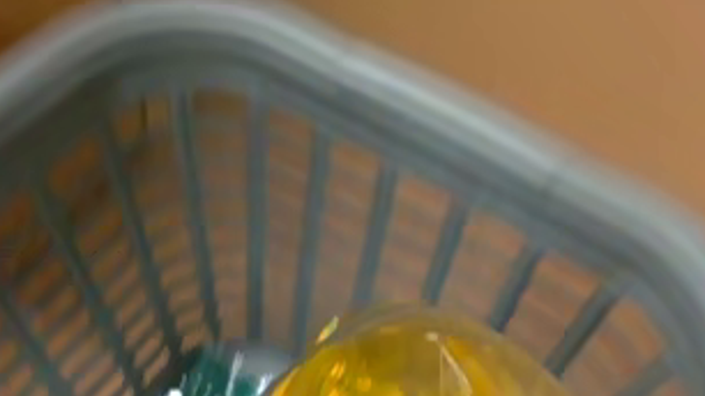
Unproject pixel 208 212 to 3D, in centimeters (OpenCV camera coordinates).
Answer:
(-7.5, 0.8, 40.3)

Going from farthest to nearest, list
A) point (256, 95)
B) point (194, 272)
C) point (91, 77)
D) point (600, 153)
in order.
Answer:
point (600, 153)
point (194, 272)
point (256, 95)
point (91, 77)

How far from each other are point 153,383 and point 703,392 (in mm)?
327

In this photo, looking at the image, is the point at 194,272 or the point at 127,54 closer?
the point at 127,54

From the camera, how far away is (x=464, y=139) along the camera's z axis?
30.0 cm

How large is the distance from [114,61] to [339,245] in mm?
137

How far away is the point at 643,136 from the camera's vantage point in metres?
0.511

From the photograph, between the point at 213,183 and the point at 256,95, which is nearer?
the point at 256,95

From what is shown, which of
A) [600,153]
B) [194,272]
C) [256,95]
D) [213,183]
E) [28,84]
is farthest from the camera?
[600,153]

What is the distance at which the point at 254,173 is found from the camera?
373mm

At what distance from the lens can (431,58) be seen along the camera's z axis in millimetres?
566

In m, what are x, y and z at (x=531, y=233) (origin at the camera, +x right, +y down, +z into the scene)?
(0.074, 0.015, 0.303)

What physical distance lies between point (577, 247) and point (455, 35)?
11.10 inches

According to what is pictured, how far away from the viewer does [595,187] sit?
0.930 ft

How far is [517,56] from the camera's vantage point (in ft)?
1.713

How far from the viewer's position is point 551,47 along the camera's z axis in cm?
50.0

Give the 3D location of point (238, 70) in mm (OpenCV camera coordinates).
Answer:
(-49, -56, 331)

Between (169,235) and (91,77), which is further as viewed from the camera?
(169,235)

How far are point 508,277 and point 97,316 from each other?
210mm

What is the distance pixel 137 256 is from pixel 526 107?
302 millimetres

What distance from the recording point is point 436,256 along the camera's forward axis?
1.134 feet

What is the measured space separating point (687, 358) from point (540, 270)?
7.0cm

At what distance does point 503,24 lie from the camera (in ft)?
1.670
